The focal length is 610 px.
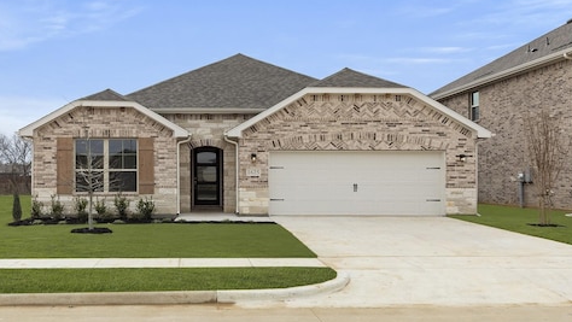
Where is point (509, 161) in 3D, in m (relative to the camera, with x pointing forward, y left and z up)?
(26.23, -9.52, 0.01)

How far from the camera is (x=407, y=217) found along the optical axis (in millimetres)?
20588

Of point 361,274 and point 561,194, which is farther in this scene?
point 561,194

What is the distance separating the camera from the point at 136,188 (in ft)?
65.8

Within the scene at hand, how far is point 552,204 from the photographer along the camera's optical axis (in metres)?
23.6

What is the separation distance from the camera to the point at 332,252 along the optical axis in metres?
12.5

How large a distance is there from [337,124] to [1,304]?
47.1 feet

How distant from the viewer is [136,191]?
20.0 m

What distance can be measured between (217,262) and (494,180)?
65.6ft

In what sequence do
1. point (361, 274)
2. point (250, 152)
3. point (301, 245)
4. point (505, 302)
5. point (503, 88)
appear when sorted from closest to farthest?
point (505, 302) → point (361, 274) → point (301, 245) → point (250, 152) → point (503, 88)

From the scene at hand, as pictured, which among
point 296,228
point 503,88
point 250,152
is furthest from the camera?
point 503,88

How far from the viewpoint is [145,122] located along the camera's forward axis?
65.9ft

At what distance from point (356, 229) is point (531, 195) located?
1103 cm

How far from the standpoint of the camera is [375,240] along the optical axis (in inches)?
571

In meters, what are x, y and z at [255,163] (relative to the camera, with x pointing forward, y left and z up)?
(20.57, 1.05, -0.08)

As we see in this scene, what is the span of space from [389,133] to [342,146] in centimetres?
169

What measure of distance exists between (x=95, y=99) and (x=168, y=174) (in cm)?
349

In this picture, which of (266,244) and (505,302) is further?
(266,244)

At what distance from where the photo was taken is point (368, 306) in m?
8.15

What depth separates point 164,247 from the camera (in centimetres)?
1268

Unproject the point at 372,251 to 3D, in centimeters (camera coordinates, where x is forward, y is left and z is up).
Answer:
(1280, -180, -189)

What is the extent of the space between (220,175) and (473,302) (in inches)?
681

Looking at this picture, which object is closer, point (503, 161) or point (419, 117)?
point (419, 117)
